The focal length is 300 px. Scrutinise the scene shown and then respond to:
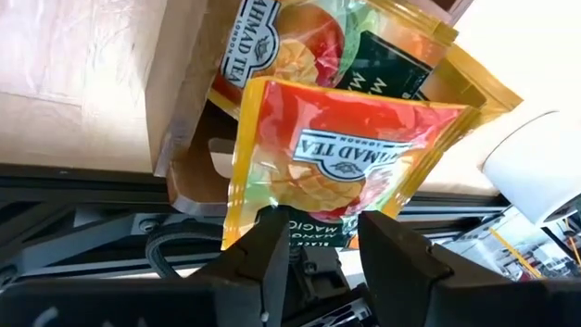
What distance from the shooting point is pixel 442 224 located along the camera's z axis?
0.405 m

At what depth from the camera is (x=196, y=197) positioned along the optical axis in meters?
0.104

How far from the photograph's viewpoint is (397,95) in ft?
0.322

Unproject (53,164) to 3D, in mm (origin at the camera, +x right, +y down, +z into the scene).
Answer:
(-113, 0, 142)

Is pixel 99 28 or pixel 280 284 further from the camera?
pixel 99 28

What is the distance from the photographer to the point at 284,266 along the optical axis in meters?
0.085

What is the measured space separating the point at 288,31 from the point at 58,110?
0.348ft

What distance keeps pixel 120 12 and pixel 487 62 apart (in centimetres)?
22.1

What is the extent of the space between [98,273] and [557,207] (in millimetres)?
375

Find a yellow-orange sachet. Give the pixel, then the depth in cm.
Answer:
(339, 155), 9.4 cm

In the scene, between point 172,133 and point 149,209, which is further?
point 149,209

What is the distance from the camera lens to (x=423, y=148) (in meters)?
0.098

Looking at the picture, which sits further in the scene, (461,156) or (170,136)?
(461,156)

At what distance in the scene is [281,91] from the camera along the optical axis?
79 mm

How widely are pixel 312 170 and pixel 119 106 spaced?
3.75 inches

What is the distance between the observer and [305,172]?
0.098m

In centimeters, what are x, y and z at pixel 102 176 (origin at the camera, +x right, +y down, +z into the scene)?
(-9.6, 0.7, 15.3)

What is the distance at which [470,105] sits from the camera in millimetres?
96
